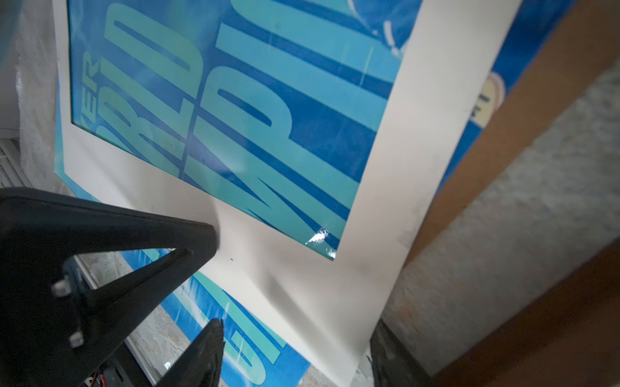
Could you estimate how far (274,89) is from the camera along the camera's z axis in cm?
9.9

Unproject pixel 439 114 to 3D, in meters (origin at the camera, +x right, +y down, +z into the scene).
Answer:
(0.047, -0.029, 0.072)

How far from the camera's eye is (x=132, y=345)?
8.38 inches

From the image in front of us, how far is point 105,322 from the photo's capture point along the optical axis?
92 millimetres

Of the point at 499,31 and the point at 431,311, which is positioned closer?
the point at 499,31

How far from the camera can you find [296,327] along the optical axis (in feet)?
0.372

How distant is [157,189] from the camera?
0.152 meters

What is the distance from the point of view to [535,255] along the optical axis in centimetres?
6.7

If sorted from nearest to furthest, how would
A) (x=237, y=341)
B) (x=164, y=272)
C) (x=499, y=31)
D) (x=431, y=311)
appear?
(x=499, y=31)
(x=431, y=311)
(x=164, y=272)
(x=237, y=341)

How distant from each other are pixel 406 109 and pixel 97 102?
0.743 ft

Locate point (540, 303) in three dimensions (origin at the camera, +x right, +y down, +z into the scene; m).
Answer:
(0.076, 0.028, 0.068)

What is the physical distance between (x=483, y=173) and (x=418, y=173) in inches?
0.73

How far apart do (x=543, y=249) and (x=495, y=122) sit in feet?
0.129

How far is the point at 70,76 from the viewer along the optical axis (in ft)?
0.618

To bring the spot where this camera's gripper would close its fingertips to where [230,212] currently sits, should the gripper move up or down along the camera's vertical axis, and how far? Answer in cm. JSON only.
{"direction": "up", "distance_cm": 4.8}

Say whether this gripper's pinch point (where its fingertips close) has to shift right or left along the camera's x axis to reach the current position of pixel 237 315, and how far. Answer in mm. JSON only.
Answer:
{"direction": "left", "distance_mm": 37}

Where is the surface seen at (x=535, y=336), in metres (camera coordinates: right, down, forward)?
(0.077, 0.039, 0.070)

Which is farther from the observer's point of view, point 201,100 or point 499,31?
point 201,100

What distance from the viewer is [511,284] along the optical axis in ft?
0.233

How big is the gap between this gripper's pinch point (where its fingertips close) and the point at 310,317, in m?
0.016

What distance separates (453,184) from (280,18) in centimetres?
9.4

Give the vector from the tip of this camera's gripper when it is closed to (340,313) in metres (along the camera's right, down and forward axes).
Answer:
(0.020, -0.005, 0.006)

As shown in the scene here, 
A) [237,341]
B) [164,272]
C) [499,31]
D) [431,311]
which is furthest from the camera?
[237,341]

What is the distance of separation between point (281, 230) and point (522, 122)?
94mm

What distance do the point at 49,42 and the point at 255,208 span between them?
0.867 feet

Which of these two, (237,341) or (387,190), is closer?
(387,190)

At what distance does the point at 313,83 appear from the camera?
0.090 m
